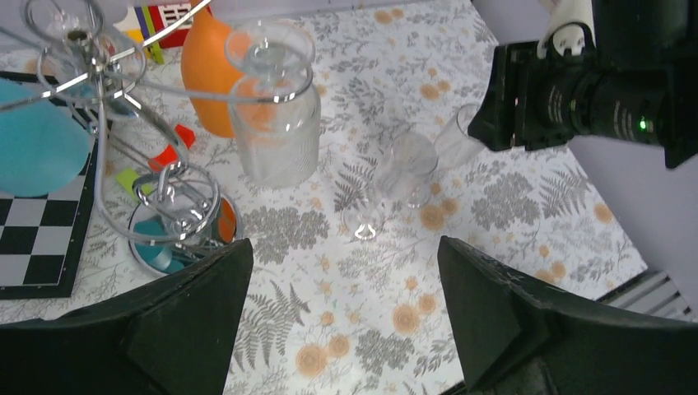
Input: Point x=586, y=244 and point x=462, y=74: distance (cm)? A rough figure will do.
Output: 41 cm or so.
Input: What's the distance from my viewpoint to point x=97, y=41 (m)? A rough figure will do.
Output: 0.20 m, roughly.
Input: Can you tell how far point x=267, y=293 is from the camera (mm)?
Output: Close to 485 mm.
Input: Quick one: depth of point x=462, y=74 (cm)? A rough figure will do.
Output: Depth: 74 cm.
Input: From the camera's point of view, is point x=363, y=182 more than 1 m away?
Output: no
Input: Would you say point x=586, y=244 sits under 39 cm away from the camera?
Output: no
